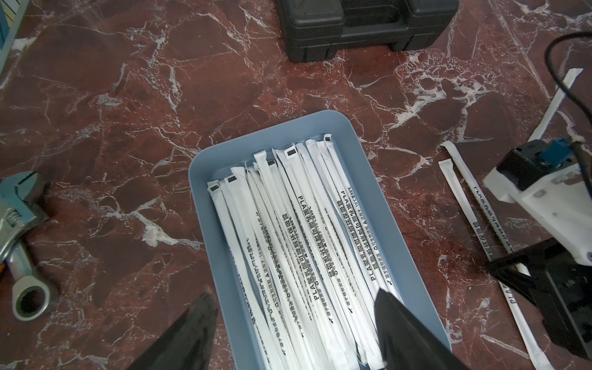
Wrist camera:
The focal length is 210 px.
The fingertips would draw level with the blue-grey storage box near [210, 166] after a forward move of 16 centimeters.
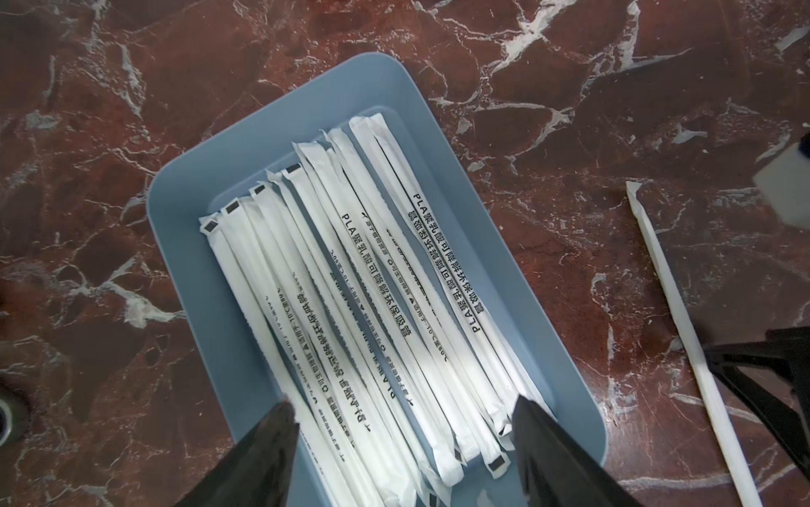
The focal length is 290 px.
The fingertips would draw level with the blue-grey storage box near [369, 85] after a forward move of 17 centimeters.
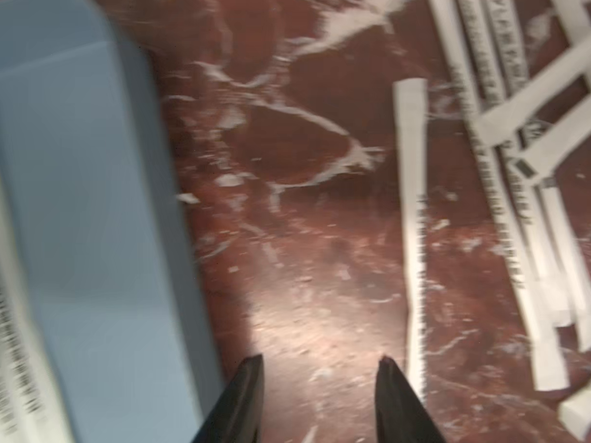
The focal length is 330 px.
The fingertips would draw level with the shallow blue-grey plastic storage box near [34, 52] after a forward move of 12 centimeters.
